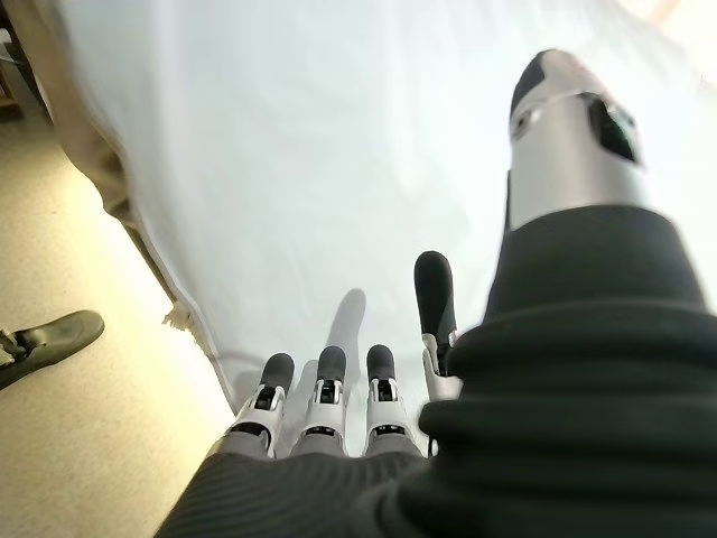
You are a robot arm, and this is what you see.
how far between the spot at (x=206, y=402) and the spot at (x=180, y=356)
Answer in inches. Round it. Around 3 inches.
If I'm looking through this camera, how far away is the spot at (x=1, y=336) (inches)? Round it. Looks like 18 inches.
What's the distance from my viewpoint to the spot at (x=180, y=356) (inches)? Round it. Estimated at 21 inches.
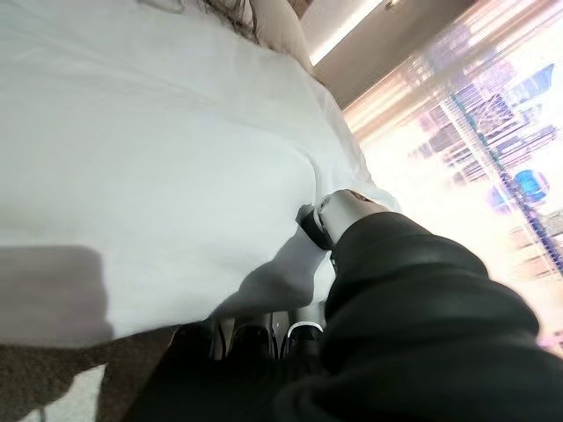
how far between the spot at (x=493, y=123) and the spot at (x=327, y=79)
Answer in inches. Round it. Around 57 inches.
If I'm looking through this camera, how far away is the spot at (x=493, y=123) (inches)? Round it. Looks like 73 inches.
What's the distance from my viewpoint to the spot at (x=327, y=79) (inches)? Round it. Estimated at 104 inches.
